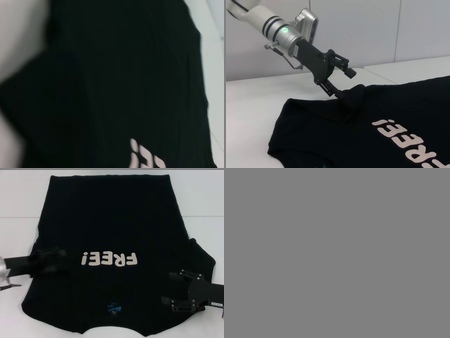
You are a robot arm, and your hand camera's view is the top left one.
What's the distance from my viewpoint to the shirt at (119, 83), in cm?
29.9 cm.
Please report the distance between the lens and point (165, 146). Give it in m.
0.366 m.
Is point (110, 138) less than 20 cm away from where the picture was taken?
No.
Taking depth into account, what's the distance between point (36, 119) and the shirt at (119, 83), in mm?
129 mm.
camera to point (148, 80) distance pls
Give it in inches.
14.6 in.
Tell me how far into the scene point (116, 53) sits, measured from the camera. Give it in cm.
31.0 cm.
